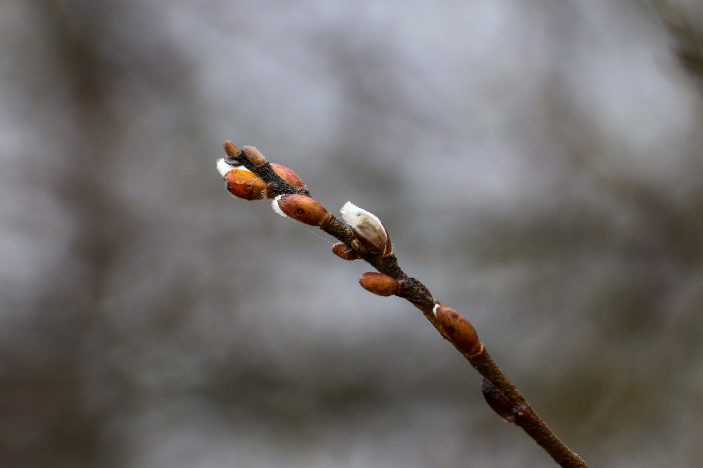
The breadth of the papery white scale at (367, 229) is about 4 mm.
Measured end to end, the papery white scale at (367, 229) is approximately 10 mm.
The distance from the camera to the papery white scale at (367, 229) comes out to 75 mm.
